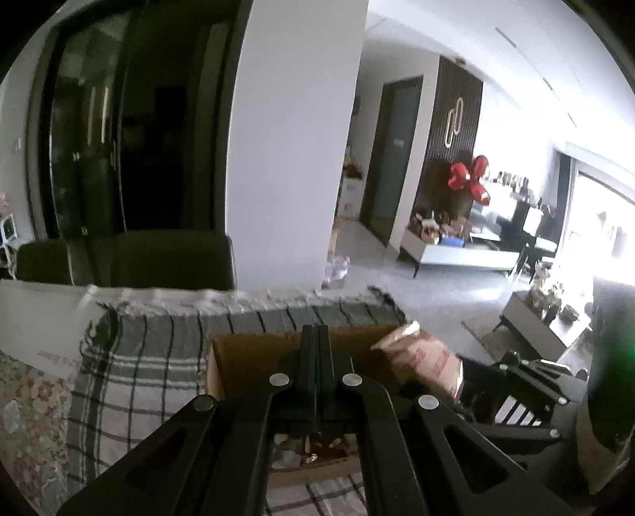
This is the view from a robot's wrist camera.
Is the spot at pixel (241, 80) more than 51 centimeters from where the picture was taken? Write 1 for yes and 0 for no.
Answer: 1
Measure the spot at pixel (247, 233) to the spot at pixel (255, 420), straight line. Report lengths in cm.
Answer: ~128 centimeters
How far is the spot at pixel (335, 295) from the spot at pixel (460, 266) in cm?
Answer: Just about 244 centimeters.
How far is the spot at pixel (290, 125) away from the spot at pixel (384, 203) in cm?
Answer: It comes to 216 centimeters.
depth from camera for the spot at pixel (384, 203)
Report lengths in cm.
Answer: It's roughly 293 centimeters from the lens.
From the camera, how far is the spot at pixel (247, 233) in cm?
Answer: That's 127 centimeters.
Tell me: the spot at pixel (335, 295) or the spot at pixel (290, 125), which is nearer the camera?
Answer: The spot at pixel (335, 295), by the look of it.
